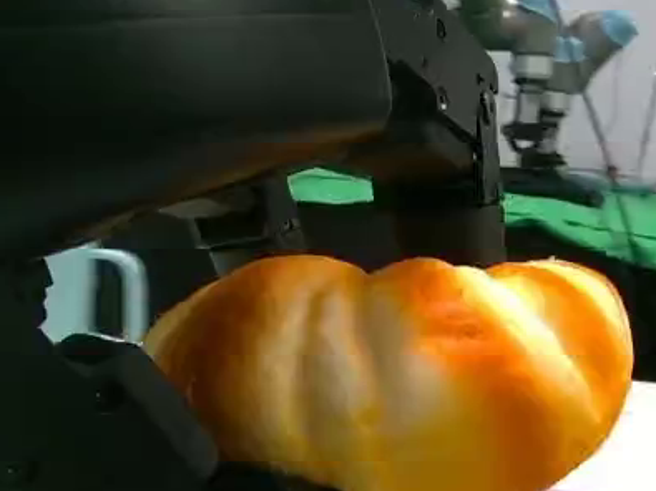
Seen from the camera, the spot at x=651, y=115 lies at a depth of 1.912 m.
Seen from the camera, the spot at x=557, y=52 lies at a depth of 1.175 m.
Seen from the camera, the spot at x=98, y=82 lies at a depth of 0.065 m.
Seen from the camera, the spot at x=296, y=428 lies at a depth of 0.100 m.
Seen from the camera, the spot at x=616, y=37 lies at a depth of 1.275 m.
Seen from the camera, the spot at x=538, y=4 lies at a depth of 1.155 m.
